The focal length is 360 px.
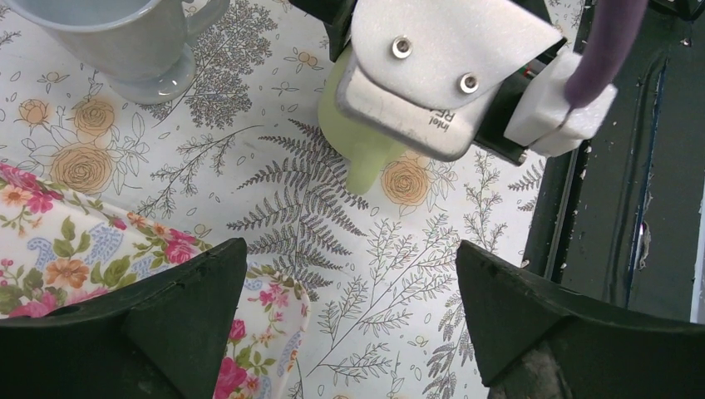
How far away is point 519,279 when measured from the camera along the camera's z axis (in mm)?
98

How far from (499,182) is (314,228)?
0.16 metres

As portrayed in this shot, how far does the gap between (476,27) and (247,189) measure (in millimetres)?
213

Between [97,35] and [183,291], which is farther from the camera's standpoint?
[97,35]

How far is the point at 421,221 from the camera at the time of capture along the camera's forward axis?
0.28 metres

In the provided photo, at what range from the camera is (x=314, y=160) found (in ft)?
0.92

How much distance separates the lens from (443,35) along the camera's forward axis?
0.290 ft

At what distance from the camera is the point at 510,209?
0.985ft

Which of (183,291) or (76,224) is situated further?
(76,224)

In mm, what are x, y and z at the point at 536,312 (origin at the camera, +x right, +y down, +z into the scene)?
(43, 25, 83)

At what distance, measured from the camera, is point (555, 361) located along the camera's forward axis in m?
0.07

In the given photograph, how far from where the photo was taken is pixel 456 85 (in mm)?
90

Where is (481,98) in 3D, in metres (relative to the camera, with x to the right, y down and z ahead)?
(0.033, -0.027, 0.091)

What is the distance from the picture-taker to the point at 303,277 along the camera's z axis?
0.26 meters

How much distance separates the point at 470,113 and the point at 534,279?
5.0 centimetres

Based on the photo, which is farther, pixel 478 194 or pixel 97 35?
pixel 478 194

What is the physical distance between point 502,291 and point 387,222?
0.587 ft
